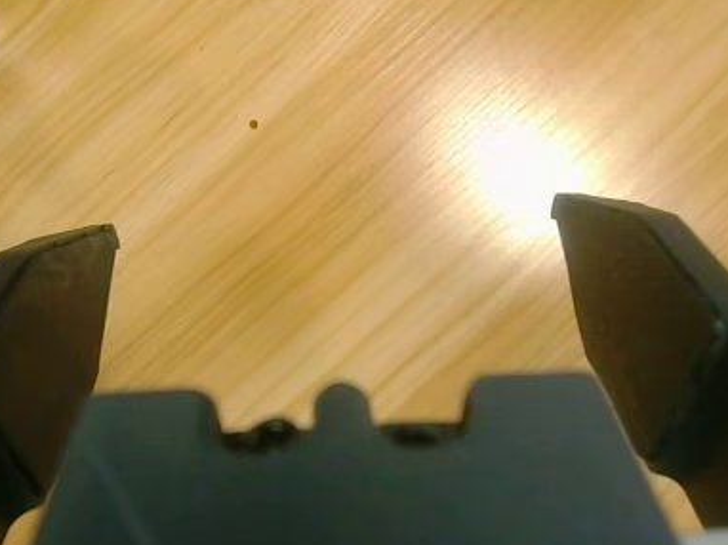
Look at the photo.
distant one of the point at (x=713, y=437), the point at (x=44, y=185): the point at (x=44, y=185)
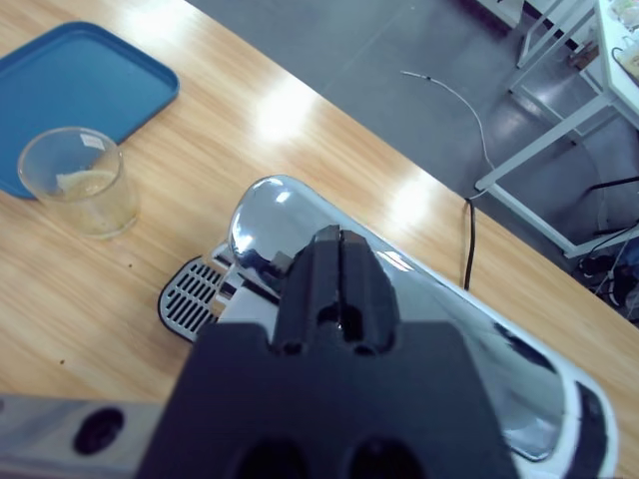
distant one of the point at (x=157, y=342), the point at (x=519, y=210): the point at (x=519, y=210)
